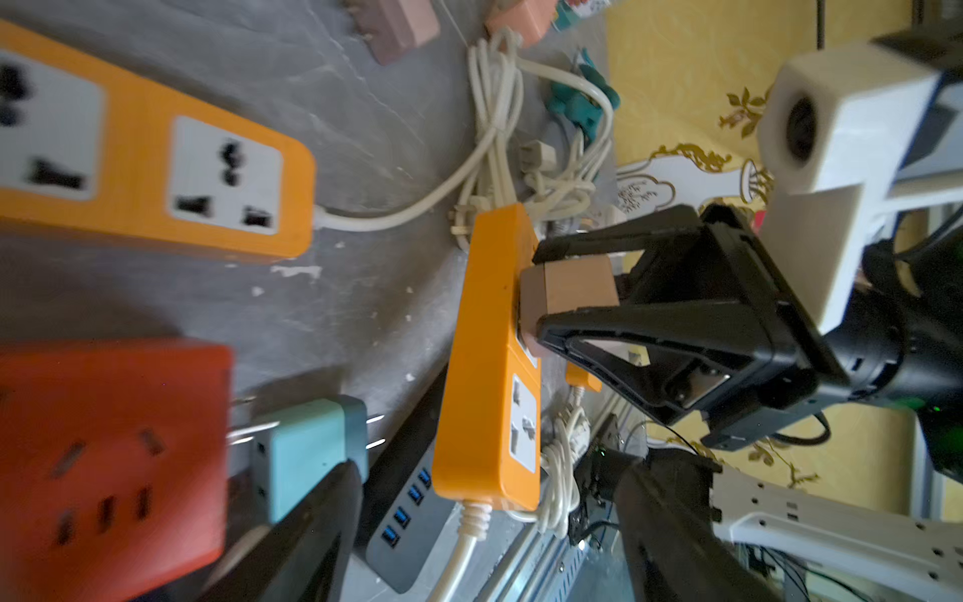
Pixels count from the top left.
Q: Say whether the arm needs to shift left or right to align with the orange power strip located at (125, 159).
A: left
Q: Before grasping the red cube socket located at (112, 412), what lateral and vertical alignment move is needed in cm? Roughly is fine.
A: 9 cm left and 3 cm up
Q: Measured only along the gripper's pointing direction, how far away from the fingertips is the orange power strip located at (125, 159) in cm? Roughly is fine.
A: 5 cm
